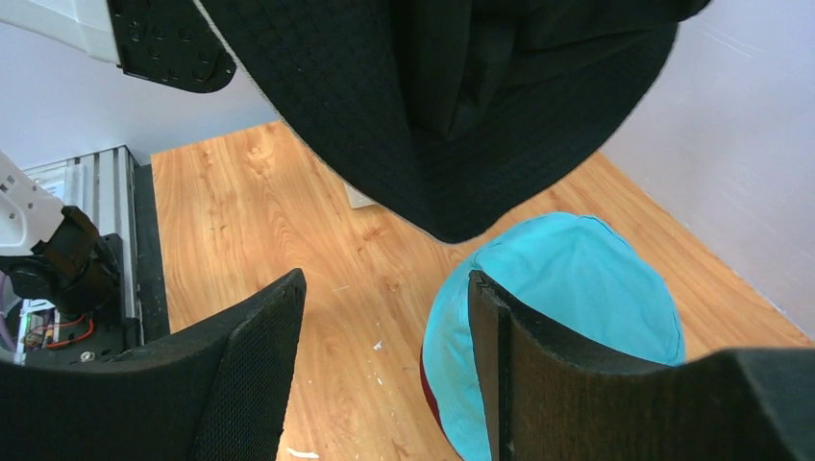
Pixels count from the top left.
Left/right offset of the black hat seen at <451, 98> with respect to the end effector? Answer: 0.020 metres to the right
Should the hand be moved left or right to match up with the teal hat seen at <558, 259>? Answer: Right
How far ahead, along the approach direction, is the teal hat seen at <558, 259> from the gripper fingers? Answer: About 0.086 metres
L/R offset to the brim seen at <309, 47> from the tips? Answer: 0.015 metres to the left
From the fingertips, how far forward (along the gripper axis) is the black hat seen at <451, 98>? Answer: About 0.031 metres
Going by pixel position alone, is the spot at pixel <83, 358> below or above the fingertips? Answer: Below
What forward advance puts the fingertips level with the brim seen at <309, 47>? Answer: About 0.010 metres
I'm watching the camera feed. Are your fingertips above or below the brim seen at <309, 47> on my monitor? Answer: Below
